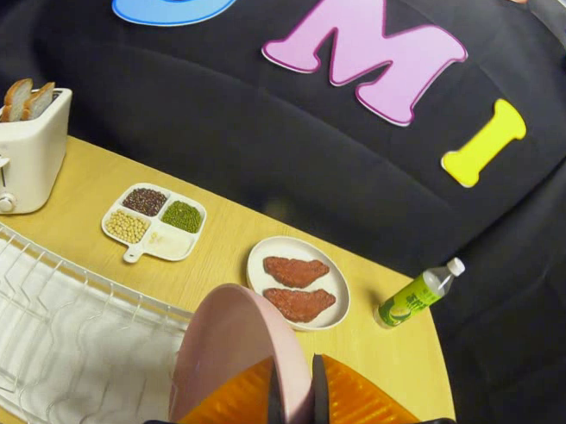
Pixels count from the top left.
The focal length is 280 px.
Is it more than 100 centimetres from the camera to the wooden table at x=89, y=182? (Y/N)
N.
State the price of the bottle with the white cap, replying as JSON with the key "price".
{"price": "can't tell from the photo"}
Tell me how far into the scene the oval white dish at x=256, y=269 sits, measured from the camera. (Unit: centimetres)
About 44.5 centimetres.
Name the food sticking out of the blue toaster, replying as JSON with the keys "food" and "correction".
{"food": "sliced bread", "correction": "the toaster is white, not blue"}
How far into the scene is the white divided tray at x=154, y=221, counting from the camera, in centimetres?
About 41.9 centimetres.
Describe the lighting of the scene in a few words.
Bright tabletop, dark background
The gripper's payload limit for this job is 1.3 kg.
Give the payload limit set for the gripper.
The gripper's payload limit is 1.3 kg.
Let me know the depth of the small green bottle at x=417, y=294. (Unit: centimetres)
About 42.3 centimetres.
